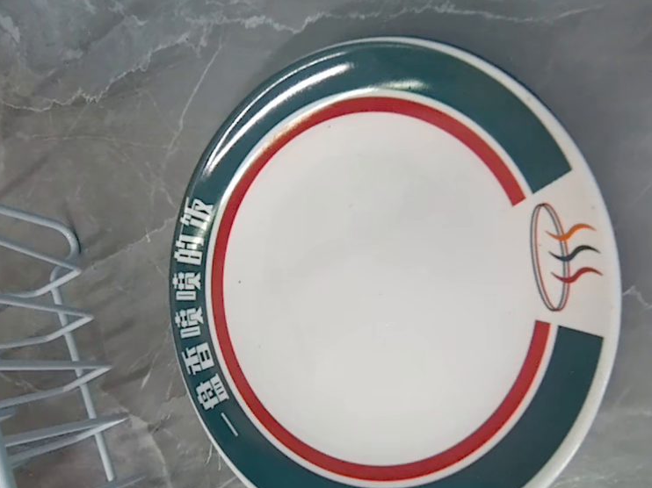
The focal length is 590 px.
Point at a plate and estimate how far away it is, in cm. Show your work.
Location: (393, 274)
Endpoints: (173, 333), (617, 256)
Apparent size = sqrt((617 - 173)^2 + (333 - 256)^2) = 451 px
Real size: about 17.7 cm
Depth = focal length * real size / apparent size = 590 * 17.7 / 451 = 23.2 cm
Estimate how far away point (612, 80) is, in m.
0.208
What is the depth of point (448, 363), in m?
0.224
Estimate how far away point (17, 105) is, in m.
0.344
